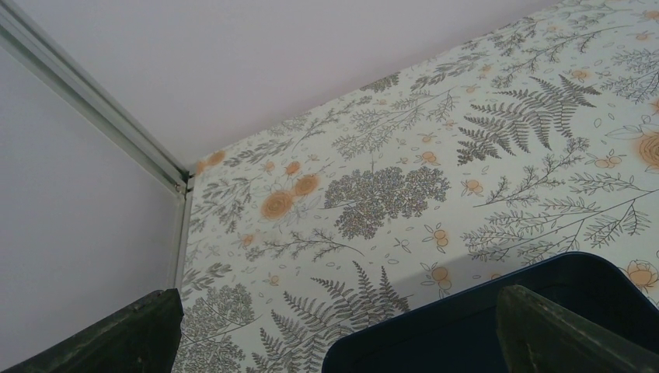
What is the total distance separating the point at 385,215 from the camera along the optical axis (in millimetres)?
329

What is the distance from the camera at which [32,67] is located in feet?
1.15

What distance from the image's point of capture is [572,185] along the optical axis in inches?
11.13

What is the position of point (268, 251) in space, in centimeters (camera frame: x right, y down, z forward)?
(-6.5, 6.9, 35.3)

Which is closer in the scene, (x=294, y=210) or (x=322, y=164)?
(x=294, y=210)

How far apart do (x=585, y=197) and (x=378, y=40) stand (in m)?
0.30

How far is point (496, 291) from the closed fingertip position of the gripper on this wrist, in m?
0.17

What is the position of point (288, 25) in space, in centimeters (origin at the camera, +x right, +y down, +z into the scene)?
(-5.2, -19.7, 41.1)

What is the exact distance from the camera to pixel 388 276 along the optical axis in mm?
290

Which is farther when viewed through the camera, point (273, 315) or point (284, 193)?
point (284, 193)

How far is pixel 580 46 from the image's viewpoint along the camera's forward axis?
1.237 ft

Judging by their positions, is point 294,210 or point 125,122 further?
point 125,122

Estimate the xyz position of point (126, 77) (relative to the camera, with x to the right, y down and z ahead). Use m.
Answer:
(-0.256, -0.135, 0.417)

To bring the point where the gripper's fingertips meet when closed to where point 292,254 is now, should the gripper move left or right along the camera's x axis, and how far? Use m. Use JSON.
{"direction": "left", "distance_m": 0.041}

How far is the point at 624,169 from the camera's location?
27.5 cm

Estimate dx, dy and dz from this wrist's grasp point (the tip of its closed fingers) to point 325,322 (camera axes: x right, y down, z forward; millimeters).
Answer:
(-7, 81, 190)

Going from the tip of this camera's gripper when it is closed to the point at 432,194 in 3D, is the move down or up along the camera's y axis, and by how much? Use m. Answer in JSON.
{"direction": "up", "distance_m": 0.026}

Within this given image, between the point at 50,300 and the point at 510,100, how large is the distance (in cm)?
48.5

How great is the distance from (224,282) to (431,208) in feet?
0.73

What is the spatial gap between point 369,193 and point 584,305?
0.20m

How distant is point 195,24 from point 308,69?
147 millimetres

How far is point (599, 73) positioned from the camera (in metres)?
0.34

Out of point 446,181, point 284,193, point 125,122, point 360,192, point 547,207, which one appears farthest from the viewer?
point 125,122

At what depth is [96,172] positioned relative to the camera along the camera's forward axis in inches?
15.29

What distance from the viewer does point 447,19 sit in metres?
0.44

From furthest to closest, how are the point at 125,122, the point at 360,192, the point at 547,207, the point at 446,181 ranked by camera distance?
the point at 125,122, the point at 360,192, the point at 446,181, the point at 547,207

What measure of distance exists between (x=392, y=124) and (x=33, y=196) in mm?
371
